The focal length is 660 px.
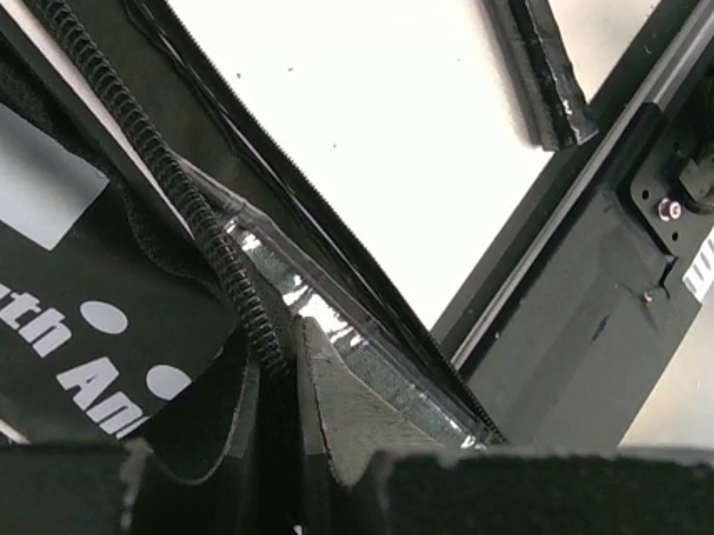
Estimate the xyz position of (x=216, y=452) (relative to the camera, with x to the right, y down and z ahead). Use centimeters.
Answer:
(-1.6, 2.1, 7.5)

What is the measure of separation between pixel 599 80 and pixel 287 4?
20.5 cm

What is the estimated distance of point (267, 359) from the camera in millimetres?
115

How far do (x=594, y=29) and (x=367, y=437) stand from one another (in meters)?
0.375

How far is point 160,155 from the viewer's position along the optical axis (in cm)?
11.3

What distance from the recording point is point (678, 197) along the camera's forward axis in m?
0.435

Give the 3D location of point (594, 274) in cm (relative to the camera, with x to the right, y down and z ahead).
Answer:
(14.3, 0.4, 41.1)

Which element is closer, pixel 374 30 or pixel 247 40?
pixel 247 40

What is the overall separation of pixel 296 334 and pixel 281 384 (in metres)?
0.017

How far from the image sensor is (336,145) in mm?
314

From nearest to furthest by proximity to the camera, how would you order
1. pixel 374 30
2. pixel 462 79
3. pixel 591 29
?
1. pixel 374 30
2. pixel 462 79
3. pixel 591 29

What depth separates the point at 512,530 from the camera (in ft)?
0.107

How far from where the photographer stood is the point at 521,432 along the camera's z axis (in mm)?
393

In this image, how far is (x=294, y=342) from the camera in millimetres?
123

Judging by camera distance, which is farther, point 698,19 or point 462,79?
point 698,19

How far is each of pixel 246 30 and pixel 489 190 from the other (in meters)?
0.159

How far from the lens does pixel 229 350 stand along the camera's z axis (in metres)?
0.118

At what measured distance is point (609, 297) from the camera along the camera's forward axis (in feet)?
1.375

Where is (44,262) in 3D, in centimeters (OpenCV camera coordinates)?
(-9.1, -0.1, 18.2)

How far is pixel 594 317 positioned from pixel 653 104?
139mm

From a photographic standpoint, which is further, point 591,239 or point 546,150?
point 591,239

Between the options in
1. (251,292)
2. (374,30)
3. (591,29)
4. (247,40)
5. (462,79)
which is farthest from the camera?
(591,29)

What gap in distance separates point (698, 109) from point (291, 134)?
28.0cm
